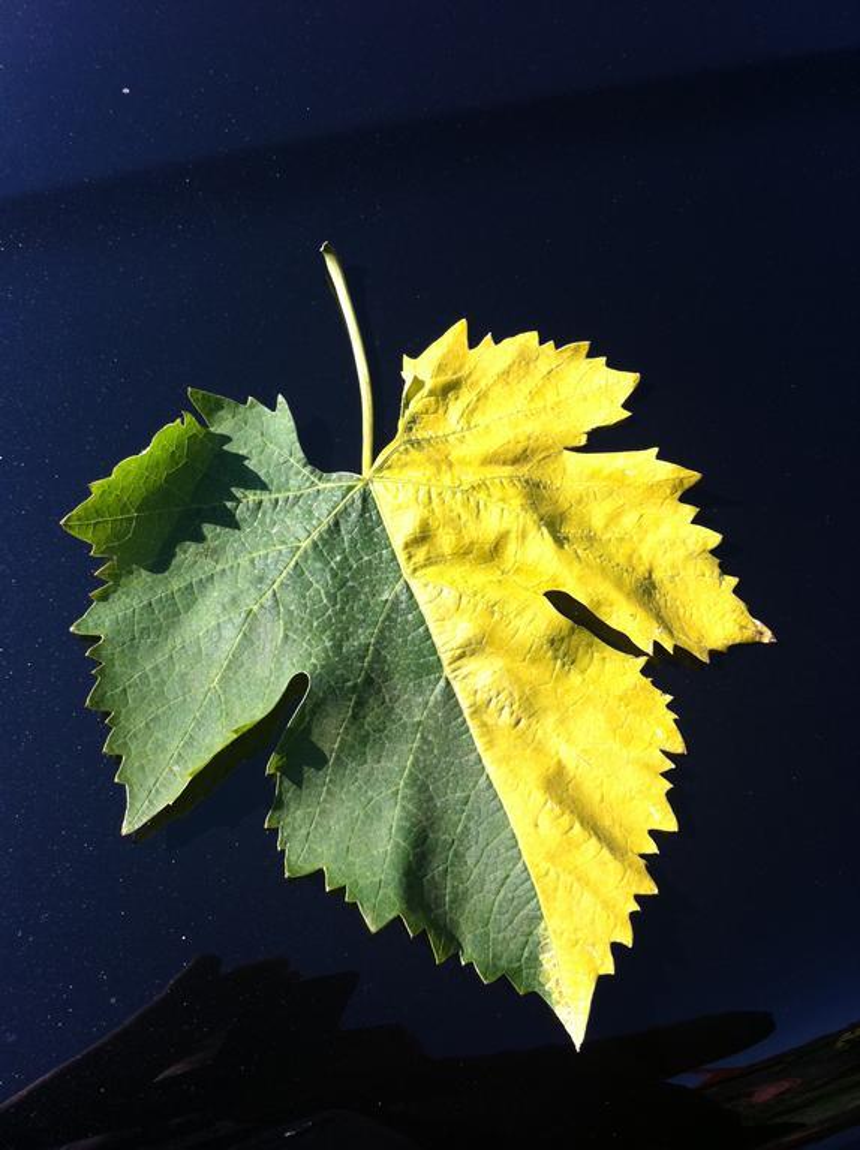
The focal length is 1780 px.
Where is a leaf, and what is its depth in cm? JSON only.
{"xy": [424, 646], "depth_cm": 30.8}
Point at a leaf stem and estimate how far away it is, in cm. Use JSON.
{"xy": [355, 354], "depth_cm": 32.8}
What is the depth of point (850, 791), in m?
0.327
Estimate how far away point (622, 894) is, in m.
0.298
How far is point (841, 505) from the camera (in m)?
0.340
